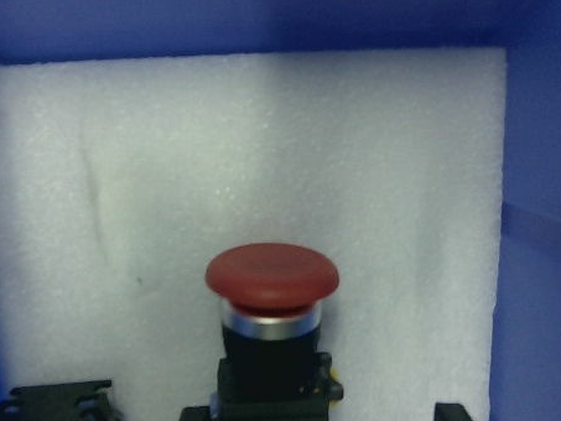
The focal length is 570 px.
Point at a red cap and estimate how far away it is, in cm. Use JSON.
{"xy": [265, 276], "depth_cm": 16.8}
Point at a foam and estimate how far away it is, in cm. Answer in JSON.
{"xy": [114, 173], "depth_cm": 18.4}
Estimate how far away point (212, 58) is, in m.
0.181
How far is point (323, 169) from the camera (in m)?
0.190
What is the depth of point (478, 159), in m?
0.194
